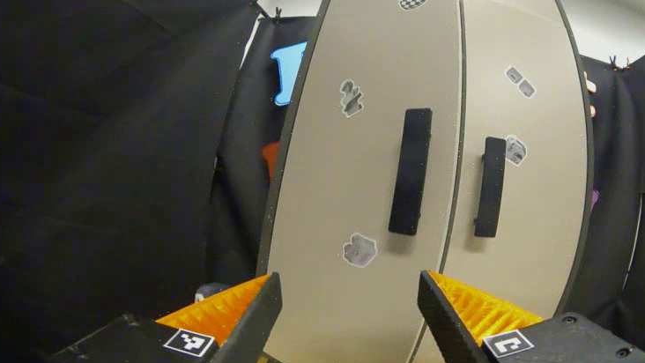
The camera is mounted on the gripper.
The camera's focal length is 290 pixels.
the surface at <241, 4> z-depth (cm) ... 107.2
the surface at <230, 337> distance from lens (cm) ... 8.1
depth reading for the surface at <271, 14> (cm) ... 136.0
